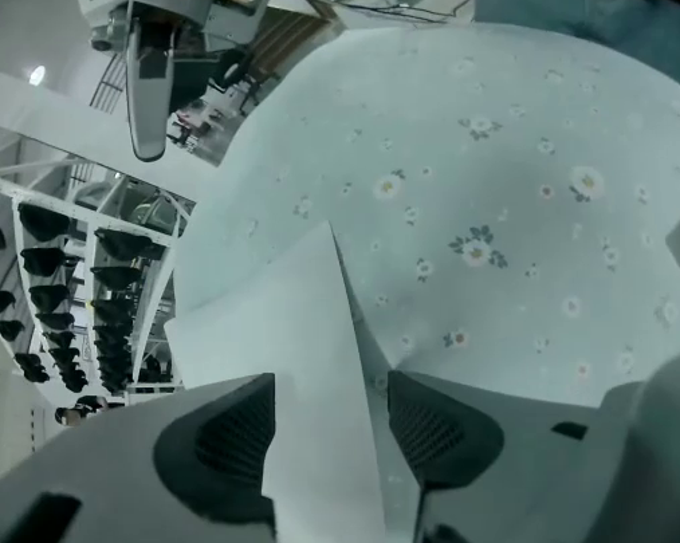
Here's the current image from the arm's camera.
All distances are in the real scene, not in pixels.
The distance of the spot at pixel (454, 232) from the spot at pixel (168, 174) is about 1.48 m.
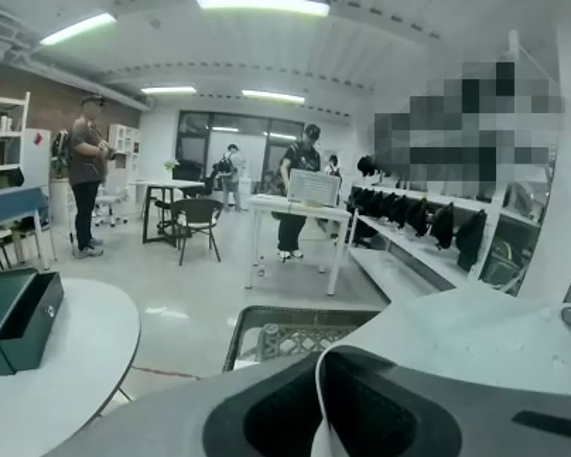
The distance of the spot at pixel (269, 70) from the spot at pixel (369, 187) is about 3.05 m.
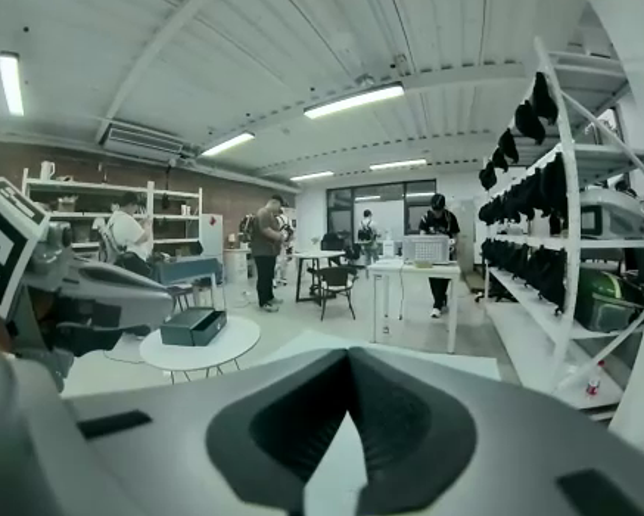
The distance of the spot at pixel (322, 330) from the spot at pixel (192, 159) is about 4.18 m.
